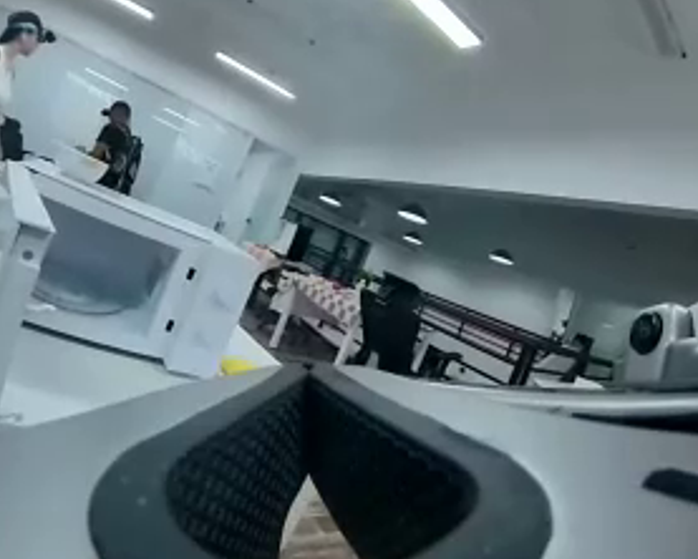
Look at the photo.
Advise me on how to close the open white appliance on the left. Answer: Push its door gently by the outer edge until it latches, keeping the gripper clear of the hinge.
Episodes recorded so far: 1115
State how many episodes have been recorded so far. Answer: 1115 episodes
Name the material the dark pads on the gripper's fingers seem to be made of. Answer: Textured black rubber
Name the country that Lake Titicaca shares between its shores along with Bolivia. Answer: Lake Titicaca is shared by Bolivia and Peru.
Determine the distance from the microwave at 119,278 to the point at 268,283. (in metres) Answer: about 3.90 m
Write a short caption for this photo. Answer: Gripper's tilted view of a bright indoor room
